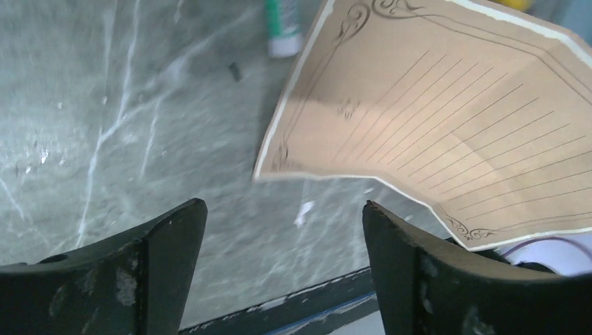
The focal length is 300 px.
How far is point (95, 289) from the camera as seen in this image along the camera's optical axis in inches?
2.59

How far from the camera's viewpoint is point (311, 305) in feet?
1.319

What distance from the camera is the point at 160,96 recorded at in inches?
7.80

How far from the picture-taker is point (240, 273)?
1.025 ft

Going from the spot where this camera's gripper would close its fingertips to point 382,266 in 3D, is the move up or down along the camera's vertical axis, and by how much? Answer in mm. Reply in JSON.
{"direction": "down", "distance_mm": 19}

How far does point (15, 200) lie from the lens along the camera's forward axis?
18.8cm

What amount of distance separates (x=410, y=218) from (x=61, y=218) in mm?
384

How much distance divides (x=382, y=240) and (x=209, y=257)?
21.3 centimetres

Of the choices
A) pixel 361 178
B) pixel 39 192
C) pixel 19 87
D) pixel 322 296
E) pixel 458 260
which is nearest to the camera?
pixel 458 260

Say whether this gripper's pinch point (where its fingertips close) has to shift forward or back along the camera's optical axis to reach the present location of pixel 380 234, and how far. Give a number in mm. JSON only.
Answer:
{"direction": "back", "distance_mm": 36}

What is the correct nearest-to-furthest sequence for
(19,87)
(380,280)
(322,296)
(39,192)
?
1. (380,280)
2. (19,87)
3. (39,192)
4. (322,296)

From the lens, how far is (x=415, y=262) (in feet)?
0.264

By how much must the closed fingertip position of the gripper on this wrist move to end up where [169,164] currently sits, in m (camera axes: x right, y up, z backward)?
(-0.087, 0.021, -0.074)

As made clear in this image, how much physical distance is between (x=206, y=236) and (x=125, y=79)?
14.5 cm

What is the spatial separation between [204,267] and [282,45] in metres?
0.211

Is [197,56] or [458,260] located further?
[197,56]

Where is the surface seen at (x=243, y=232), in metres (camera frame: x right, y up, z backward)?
(-0.050, -0.060, -0.288)

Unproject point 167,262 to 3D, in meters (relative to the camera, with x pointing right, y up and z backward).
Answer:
(-0.044, -0.032, -0.103)

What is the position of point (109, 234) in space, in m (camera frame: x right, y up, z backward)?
(-0.141, -0.050, -0.227)

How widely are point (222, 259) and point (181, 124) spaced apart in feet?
0.470

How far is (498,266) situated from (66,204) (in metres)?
0.243

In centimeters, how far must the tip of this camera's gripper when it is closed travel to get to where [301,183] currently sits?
14.3

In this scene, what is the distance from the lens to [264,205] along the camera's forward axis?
0.284 m

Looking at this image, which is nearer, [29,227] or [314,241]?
[29,227]

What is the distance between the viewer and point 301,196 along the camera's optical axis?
30.1cm

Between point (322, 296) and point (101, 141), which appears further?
point (322, 296)

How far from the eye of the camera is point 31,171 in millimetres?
184
